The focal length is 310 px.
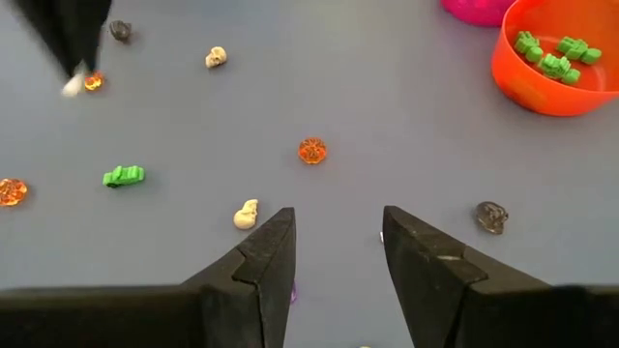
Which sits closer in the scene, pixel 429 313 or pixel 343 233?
pixel 429 313

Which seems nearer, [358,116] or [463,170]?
[463,170]

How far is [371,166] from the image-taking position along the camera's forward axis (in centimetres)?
26.2

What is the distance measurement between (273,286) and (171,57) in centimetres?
32.7

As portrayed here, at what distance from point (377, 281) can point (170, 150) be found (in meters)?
0.21

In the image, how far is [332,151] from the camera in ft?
0.89

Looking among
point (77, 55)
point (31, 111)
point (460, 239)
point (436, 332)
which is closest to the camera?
point (436, 332)

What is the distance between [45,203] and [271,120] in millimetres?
205

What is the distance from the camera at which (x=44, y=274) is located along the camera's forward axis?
0.24 m

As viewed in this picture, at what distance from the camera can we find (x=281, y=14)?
0.35 m

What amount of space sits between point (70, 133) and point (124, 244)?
0.435 feet

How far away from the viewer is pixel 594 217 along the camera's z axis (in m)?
0.23

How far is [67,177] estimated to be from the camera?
0.28m

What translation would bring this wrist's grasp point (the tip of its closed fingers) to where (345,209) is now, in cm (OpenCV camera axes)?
(1.9, 1.0, 13.8)

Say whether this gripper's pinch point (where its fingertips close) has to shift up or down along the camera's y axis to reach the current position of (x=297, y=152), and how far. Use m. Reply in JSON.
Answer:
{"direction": "up", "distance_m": 0.036}

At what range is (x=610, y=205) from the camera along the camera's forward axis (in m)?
0.24

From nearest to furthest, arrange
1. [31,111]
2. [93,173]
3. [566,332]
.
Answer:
[566,332]
[93,173]
[31,111]

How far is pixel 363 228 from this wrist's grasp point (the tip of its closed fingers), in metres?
0.14

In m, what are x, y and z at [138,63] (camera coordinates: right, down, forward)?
(-0.179, -0.116, 0.330)

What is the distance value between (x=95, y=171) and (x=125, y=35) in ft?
0.53

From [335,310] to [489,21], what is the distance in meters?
0.31

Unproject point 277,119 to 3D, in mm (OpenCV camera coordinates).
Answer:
(-28, -49, 288)

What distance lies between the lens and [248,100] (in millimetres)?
300

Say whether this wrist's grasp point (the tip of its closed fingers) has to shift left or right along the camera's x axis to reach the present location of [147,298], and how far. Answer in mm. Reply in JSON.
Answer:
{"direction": "left", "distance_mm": 29}

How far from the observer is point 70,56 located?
0.18m

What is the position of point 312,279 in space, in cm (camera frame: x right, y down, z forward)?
(0.4, 7.7, 22.6)

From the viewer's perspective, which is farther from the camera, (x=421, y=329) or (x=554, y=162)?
(x=554, y=162)
